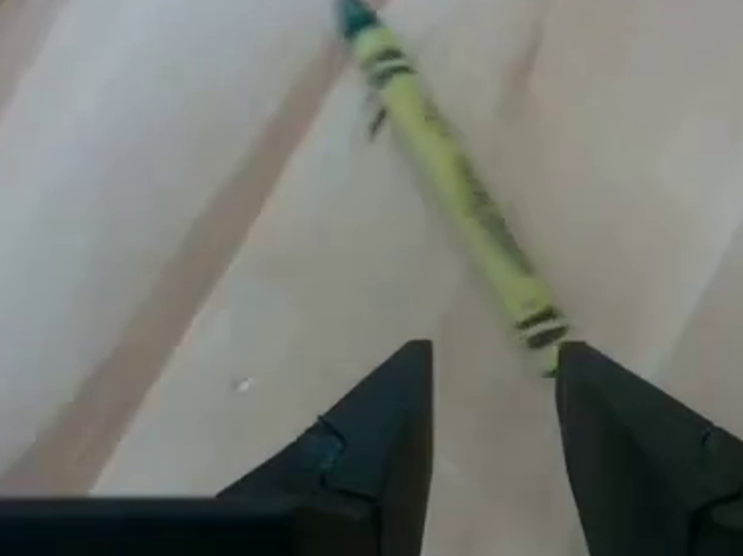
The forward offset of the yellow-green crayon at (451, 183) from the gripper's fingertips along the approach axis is 1.3 inches.
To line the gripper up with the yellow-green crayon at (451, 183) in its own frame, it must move 1.0 inches up.
